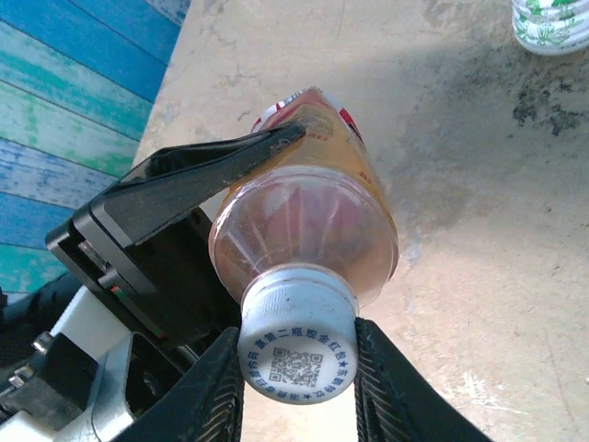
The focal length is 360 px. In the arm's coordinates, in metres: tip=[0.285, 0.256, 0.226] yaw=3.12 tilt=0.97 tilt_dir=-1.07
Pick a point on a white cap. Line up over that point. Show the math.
White cap: pixel (300, 354)
Spot straight below the gripper: (300, 341)
Error right in the image ≈ 0.008 m
Error up in the image ≈ -0.003 m
Image right, in the arm's axes = (cos(yaw), sin(yaw)) = (cos(3.12), sin(3.12)) = (-1.000, 0.022)
Image up, in the arm's axes = (-sin(yaw), cos(yaw)) = (-0.022, -1.000)
Move = error right * image right + error up * image up = 0.008 * (-1.000, 0.022) + (-0.003) * (-0.022, -1.000) = (-0.008, 0.003) m
Goal = tip + move = (0.285, 0.256) + (-0.008, 0.003) = (0.277, 0.259) m
Distance to move = sqrt((-0.008)^2 + 0.003^2) = 0.009 m
Lined up already (within 0.02 m)? 0.009 < 0.02, so yes
